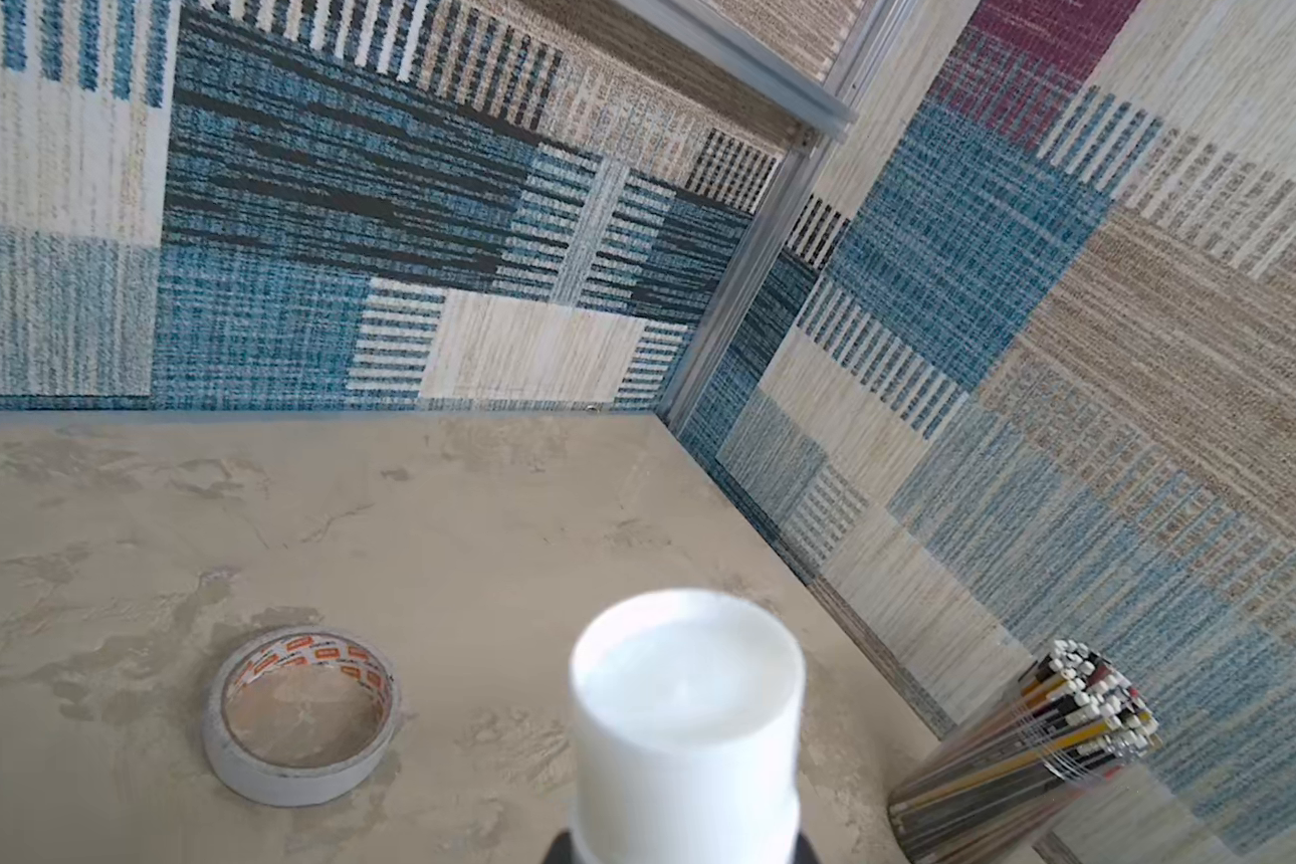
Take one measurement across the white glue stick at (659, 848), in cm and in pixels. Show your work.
Actual span ≈ 2.3 cm
Edges: (574, 848), (794, 848)
Span in the image = 794 − 574 = 220 px
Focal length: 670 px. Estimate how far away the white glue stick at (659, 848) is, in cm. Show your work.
Distance = focal length × actual span ÷ span in the image = 670 × 2.3 ÷ 220 = 7.0 cm
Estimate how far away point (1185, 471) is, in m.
0.56
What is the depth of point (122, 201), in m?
0.42
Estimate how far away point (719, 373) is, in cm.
87.9
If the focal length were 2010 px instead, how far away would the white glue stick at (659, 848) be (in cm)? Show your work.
Distance = focal length × actual span ÷ span in the image = 2010 × 2.3 ÷ 220 = 21.0 cm
